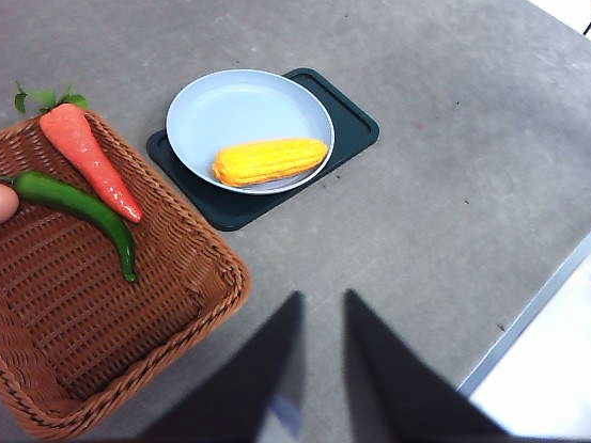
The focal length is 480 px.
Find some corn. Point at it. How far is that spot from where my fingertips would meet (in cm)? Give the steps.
Where the fingertips would meet: at (328, 303), depth ≈ 12.3 cm
Corn: at (270, 159), depth ≈ 54.3 cm
Forward = object depth - fingertip depth = 54.3 - 12.3 = 42.0 cm
Right of the fingertips ≈ -6.1 cm
Down from the fingertips ≈ -6.1 cm
Distance = √(forward² + right² + down²) = √(42.0² + (-6.1)² + (-6.1)²) = 42.9 cm
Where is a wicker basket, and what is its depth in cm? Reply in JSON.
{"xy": [60, 326], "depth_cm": 42.5}
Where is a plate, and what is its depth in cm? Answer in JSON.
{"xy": [230, 100], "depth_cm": 64.1}
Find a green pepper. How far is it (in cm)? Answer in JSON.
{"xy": [80, 210], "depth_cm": 46.8}
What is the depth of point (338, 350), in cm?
46.8
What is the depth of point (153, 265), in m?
0.477
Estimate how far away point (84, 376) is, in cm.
40.8
